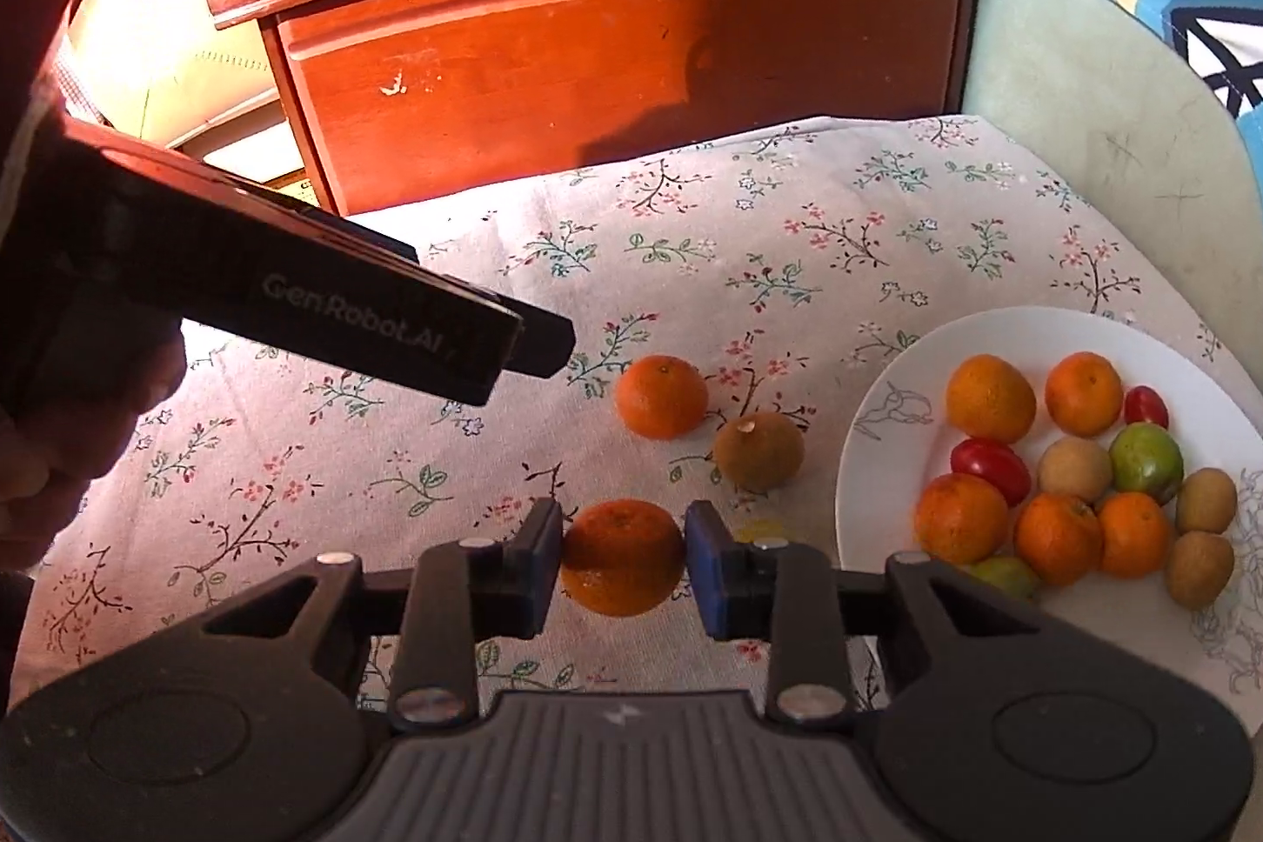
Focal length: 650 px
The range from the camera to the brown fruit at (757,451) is 208 mm.
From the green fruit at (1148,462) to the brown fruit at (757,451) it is 144 mm.
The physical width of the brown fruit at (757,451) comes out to 30 mm.
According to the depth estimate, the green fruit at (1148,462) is 166 mm from the camera.
